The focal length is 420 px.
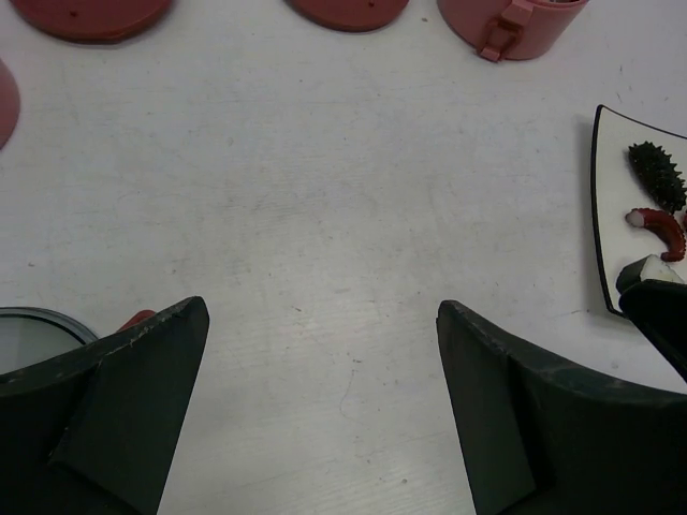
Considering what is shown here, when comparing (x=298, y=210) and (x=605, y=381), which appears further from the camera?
(x=298, y=210)

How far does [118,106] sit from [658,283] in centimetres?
37.5

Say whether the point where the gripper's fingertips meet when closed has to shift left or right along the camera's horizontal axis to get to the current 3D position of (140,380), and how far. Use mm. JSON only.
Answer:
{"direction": "left", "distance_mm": 42}

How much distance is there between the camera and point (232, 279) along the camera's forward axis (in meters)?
0.313

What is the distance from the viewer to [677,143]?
1.404 ft

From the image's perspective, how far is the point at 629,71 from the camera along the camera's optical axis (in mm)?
471

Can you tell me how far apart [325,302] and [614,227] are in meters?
0.275

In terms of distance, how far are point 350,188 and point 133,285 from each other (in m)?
0.185

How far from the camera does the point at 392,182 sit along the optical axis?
36.5cm

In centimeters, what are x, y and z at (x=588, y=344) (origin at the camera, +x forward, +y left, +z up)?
(35.0, -21.2, -7.0)

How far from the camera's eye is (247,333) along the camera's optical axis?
0.303m

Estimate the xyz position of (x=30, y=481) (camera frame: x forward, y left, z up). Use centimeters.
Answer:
(6.8, 5.0, -3.6)

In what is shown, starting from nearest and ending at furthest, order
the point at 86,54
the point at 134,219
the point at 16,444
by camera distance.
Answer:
the point at 16,444, the point at 134,219, the point at 86,54

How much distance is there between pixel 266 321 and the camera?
30.8 cm

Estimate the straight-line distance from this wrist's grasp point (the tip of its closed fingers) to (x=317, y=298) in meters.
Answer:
0.171

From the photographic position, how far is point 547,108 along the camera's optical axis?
0.428 meters

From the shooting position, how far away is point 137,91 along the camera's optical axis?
0.350 metres

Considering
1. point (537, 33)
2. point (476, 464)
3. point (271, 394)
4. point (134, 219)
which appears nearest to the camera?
point (476, 464)

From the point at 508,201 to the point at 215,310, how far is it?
271 millimetres

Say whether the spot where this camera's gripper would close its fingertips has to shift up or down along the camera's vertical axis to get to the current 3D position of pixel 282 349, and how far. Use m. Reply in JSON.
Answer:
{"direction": "down", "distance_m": 0.046}

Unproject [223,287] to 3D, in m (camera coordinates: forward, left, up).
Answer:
(0.310, 0.082, -0.019)

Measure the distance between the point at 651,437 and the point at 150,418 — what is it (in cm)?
10.5

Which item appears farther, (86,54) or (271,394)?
(86,54)

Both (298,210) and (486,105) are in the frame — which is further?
(486,105)

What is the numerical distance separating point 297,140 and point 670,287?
290 mm

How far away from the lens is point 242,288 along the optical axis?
313 millimetres

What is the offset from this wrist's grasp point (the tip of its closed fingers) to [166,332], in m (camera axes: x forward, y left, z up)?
(-0.032, 0.042, -0.003)
